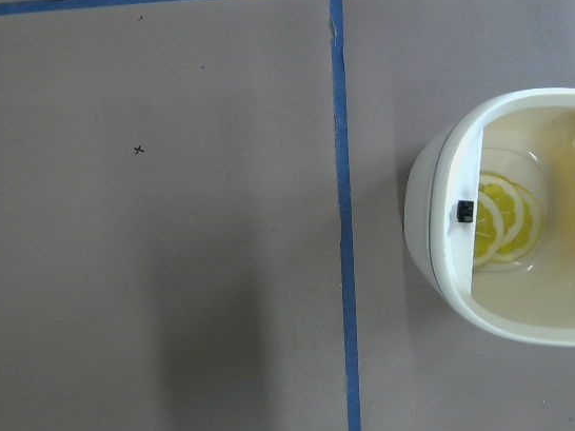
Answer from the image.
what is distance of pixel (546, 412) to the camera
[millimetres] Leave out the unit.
389
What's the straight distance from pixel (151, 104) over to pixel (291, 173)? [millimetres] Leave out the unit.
129
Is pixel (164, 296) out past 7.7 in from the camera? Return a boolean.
True
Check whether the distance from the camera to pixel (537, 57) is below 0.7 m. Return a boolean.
True
